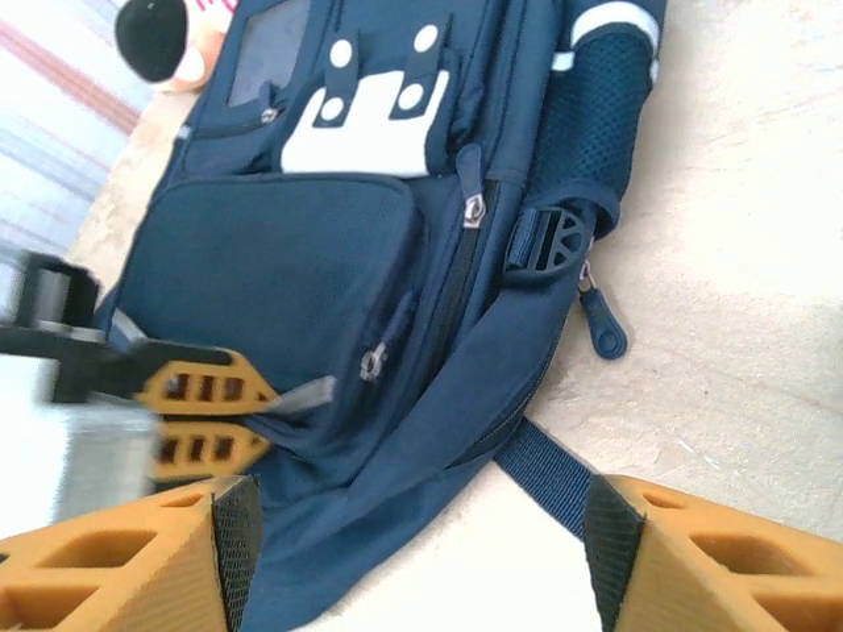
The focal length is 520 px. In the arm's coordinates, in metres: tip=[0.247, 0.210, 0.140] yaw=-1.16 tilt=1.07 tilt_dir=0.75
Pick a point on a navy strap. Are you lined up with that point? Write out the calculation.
Navy strap: pixel (547, 468)
Spot straight below the gripper: (605, 549)
Gap right in the picture ≈ -0.018 m
Gap up in the picture ≈ 0.032 m
Picture right, in the arm's axes = (cos(yaw), sin(yaw)) = (cos(-1.16), sin(-1.16)) = (0.399, -0.917)
Picture up, in the arm's axes = (-sin(yaw), cos(yaw)) = (0.917, 0.399)
Move = gap right · picture right + gap up · picture up = -0.018 · (0.399, -0.917) + 0.032 · (0.917, 0.399) = (0.022, 0.029) m
Goal = tip + move = (0.247, 0.210) + (0.022, 0.029) = (0.269, 0.239) m
Length of the move = √(0.022² + 0.029²) = 0.036 m
Lined up (within 0.02 m)? 0.036 ≥ 0.02, so no
